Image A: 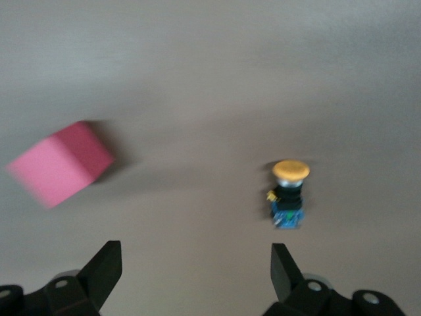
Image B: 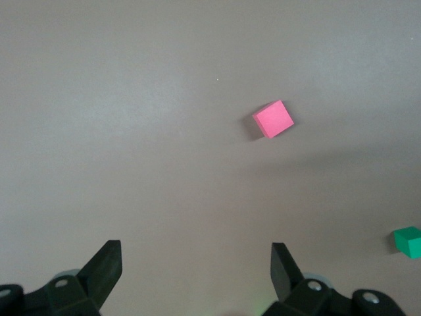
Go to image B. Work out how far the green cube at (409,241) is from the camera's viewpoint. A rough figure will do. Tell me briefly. Maybe 59 centimeters.
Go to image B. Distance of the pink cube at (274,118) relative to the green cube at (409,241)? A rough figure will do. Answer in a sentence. The distance is about 43 centimeters.
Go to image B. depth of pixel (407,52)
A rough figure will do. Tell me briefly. 56 centimeters or so.
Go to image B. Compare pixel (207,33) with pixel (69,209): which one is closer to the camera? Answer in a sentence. I'd say pixel (207,33).
